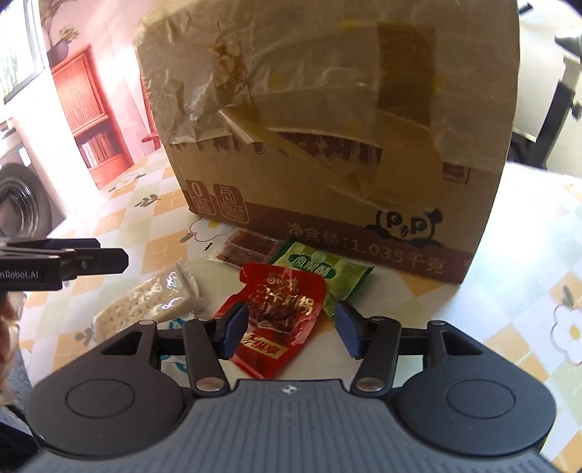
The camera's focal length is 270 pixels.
Prompt: Give me the depth of the spot at column 389, row 200.
Response: 0.163 m

Prompt: Give me the depth of the spot at column 374, row 334.
Response: 0.081 m

Prompt: Give me the depth of the spot at column 280, row 95.
Response: 0.147 m

